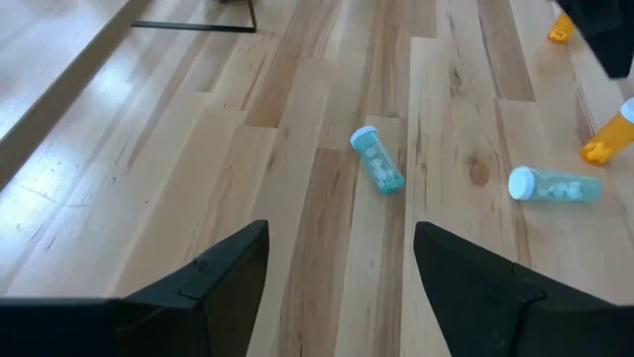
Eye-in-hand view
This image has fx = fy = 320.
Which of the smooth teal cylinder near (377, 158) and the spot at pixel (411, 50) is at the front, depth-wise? smooth teal cylinder near (377, 158)
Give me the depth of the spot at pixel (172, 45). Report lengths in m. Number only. 0.423
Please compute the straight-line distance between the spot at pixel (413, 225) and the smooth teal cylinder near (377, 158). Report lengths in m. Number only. 0.068
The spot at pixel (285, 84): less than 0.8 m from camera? yes
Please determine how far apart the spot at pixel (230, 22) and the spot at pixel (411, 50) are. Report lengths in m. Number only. 0.251
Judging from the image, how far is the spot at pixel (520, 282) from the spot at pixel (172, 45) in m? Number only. 0.473
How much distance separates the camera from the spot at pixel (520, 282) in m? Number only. 0.066
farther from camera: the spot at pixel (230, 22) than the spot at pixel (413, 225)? yes
